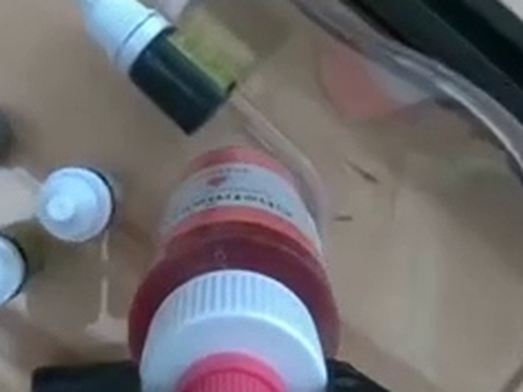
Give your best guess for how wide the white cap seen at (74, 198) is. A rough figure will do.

0.02 meters

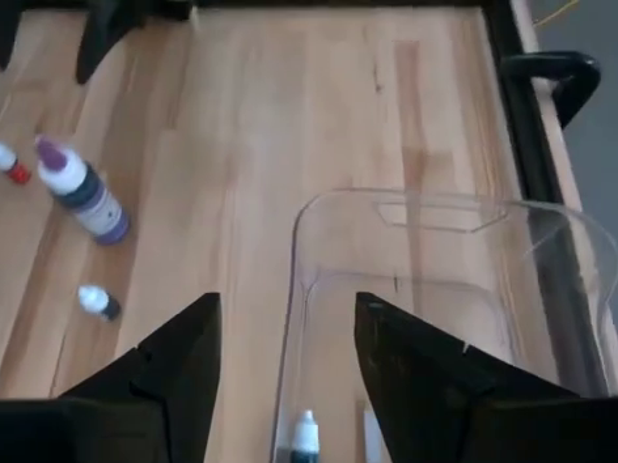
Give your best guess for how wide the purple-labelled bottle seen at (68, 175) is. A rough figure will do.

0.03 meters

